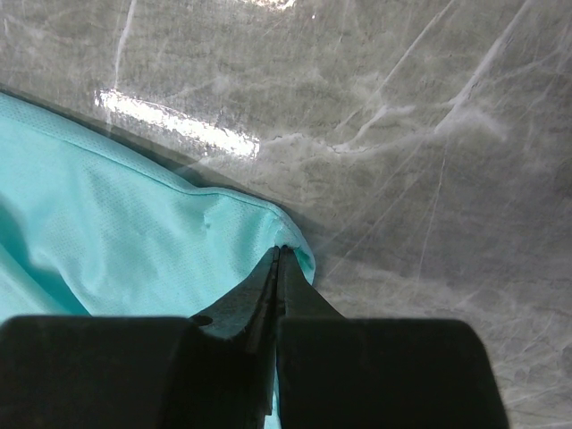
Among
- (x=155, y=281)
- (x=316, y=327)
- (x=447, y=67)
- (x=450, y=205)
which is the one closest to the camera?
(x=316, y=327)

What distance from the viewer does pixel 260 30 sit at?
0.122 meters

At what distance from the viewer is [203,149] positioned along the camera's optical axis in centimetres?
14.9

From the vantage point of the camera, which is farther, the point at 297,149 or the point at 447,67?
the point at 297,149

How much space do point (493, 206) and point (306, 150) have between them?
7.5cm

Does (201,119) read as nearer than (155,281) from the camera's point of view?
Yes

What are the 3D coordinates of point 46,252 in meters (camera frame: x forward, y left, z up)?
(0.185, 0.132, -0.021)

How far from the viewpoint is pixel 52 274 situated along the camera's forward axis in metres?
0.193

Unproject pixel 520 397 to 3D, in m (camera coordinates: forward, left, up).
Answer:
(0.174, -0.114, -0.092)

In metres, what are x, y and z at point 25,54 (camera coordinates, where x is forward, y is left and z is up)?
(0.148, 0.114, 0.067)

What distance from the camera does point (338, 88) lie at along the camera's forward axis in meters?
0.125

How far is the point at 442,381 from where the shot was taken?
30 mm

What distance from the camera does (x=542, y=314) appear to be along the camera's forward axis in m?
0.149

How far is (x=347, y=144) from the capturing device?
134mm

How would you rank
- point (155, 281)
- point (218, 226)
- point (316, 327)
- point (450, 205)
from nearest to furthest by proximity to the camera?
point (316, 327) < point (450, 205) < point (218, 226) < point (155, 281)

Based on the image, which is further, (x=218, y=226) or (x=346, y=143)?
(x=218, y=226)

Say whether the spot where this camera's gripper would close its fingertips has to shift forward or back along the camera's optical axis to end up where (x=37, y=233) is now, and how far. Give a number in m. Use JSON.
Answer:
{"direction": "forward", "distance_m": 0.034}

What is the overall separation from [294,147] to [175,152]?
54 mm

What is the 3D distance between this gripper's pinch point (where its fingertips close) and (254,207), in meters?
0.024

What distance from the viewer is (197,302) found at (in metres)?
0.181

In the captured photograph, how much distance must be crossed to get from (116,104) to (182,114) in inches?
1.22

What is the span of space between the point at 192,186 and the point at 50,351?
12.8cm

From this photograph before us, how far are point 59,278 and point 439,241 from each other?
0.198 meters

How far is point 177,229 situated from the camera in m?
0.163

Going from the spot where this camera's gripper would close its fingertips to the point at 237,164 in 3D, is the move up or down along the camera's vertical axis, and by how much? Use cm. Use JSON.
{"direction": "up", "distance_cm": 3.9}

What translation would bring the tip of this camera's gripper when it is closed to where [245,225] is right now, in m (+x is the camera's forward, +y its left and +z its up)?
(0.006, 0.016, 0.013)
